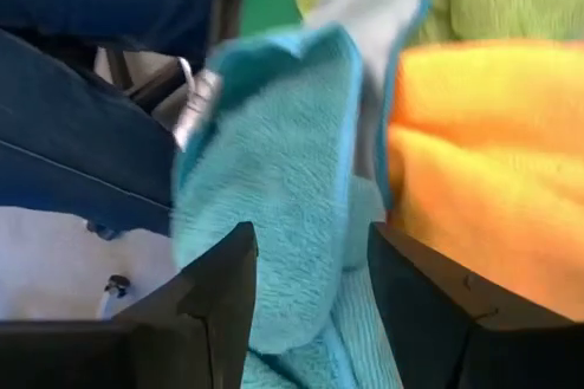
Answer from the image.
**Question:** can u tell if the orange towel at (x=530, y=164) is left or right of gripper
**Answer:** right

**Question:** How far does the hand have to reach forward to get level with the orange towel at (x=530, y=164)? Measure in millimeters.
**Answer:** 39 mm

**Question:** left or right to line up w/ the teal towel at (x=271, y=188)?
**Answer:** left

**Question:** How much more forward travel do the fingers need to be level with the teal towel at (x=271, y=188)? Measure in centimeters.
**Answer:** 4.6 cm

